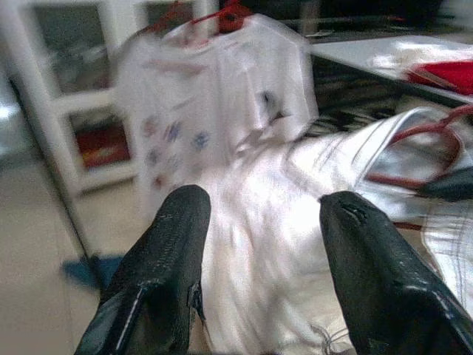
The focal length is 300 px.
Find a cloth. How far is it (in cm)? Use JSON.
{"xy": [201, 103], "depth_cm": 72.5}
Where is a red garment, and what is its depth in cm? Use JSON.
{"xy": [451, 75], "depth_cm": 68.6}
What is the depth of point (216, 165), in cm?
81.4
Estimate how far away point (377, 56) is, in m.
0.87
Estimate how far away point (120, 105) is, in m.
0.79
